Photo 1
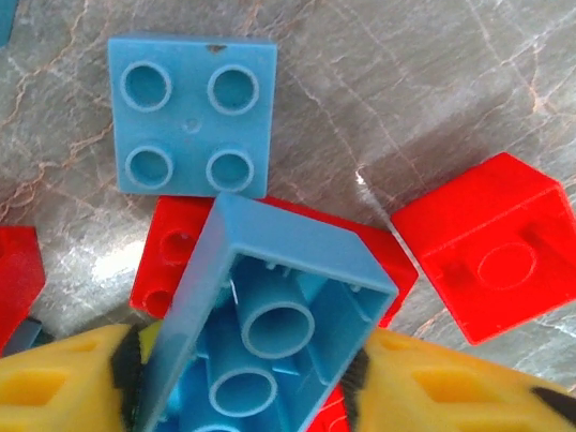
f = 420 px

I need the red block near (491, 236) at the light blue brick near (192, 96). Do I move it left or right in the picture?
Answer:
left
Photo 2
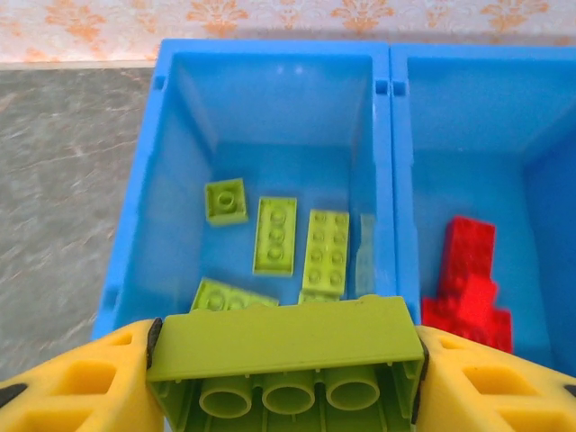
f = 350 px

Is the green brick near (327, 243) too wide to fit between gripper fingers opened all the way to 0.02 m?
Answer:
yes
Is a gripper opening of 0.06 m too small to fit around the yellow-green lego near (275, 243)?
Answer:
no
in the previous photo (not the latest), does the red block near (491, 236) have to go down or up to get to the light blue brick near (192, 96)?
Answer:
up
